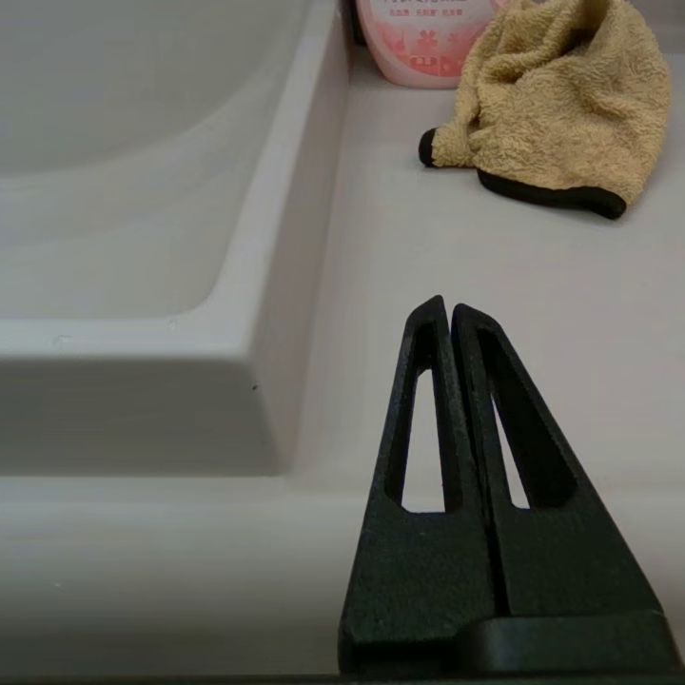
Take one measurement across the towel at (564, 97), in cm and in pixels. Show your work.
True size ≈ 12.2 cm
Endpoints: (466, 59), (664, 136)
Size in the image = √((664 - 466)² + (136 - 59)²) = 212 px
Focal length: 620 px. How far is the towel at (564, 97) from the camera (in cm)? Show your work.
Distance from the camera = focal length × true size / size in the image = 620 × 12.2 / 212 = 35.7 cm
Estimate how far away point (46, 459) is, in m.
0.195
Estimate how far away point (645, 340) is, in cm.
24.9
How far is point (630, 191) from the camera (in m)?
0.309
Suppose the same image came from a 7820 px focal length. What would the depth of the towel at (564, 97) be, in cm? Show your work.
Distance from the camera = focal length × true size / size in the image = 7820 × 12.2 / 212 = 450.0 cm
